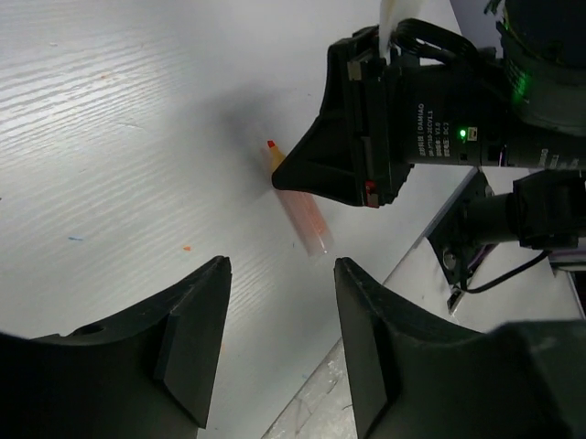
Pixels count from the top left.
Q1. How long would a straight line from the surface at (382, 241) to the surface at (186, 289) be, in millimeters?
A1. 289 mm

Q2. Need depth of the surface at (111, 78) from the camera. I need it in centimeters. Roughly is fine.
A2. 22 cm

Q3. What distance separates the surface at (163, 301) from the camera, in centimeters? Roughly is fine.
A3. 10 cm

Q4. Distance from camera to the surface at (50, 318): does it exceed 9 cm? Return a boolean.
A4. true

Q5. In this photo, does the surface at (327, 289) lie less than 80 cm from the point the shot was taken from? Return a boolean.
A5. true

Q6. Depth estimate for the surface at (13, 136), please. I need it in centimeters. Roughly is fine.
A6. 18 cm

